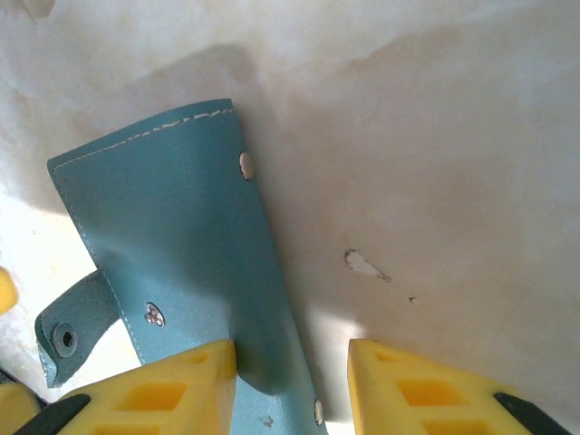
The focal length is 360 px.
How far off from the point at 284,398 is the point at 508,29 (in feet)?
0.31

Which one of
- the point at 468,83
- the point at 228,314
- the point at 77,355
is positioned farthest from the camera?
the point at 77,355

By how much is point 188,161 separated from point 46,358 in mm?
78

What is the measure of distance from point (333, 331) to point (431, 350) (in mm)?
26

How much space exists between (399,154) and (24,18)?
134 millimetres

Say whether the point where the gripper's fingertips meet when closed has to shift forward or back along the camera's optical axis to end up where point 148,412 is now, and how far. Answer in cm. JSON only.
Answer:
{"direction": "back", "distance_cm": 3.5}

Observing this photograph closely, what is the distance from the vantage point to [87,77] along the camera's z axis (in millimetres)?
114

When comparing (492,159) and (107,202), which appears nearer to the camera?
(492,159)

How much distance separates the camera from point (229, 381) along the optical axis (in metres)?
0.09

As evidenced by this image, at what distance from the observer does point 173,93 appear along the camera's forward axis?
98 millimetres

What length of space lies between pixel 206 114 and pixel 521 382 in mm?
89

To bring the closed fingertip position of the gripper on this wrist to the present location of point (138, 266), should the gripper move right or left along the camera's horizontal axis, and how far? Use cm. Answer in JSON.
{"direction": "left", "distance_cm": 4.5}

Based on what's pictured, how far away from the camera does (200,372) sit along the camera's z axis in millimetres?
72

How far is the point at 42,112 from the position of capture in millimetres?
137

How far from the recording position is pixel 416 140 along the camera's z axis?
0.227ft

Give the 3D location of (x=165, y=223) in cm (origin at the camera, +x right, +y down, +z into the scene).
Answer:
(-3.1, 0.0, 8.8)

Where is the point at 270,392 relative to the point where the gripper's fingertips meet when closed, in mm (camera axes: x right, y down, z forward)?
(-6, 10, 1)

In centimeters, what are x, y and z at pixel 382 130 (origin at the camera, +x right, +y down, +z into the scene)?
(1.9, -1.8, 7.2)

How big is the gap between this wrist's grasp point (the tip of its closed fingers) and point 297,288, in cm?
1.8

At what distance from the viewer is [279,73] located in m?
0.08

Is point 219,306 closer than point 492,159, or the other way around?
point 492,159

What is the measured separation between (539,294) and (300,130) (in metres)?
0.06

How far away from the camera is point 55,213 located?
163mm

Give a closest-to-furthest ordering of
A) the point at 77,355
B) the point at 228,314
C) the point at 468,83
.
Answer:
the point at 468,83, the point at 228,314, the point at 77,355

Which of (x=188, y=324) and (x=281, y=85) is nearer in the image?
(x=281, y=85)

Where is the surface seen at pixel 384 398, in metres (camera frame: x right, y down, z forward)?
(0.017, 0.032, 0.063)

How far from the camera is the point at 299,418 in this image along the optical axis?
97 millimetres
